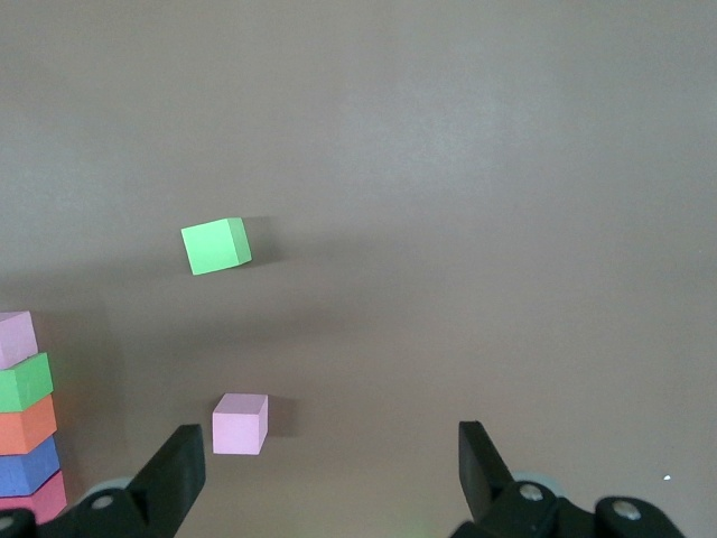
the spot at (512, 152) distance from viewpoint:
22.1 in
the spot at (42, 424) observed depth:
23.9 in
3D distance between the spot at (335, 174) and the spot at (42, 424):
21.4 in
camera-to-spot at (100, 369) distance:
24.6 in
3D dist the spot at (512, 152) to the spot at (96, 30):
21.7 in
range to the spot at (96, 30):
21.3 in
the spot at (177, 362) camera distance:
24.5 in
